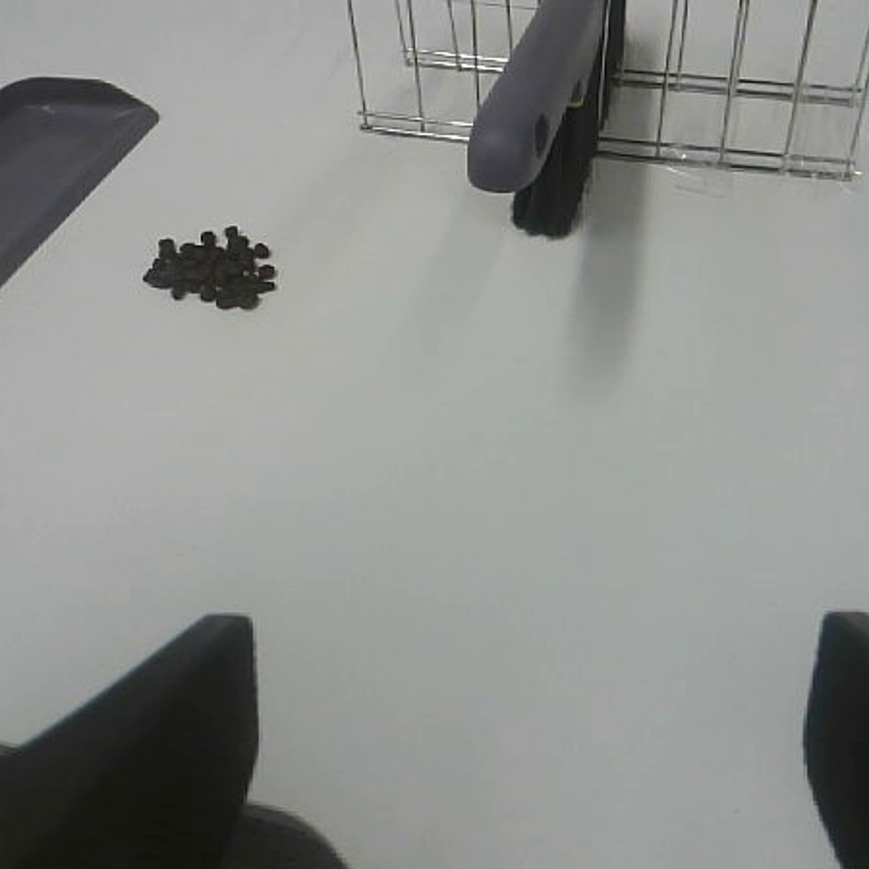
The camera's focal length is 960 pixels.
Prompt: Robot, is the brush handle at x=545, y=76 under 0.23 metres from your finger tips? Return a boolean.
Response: False

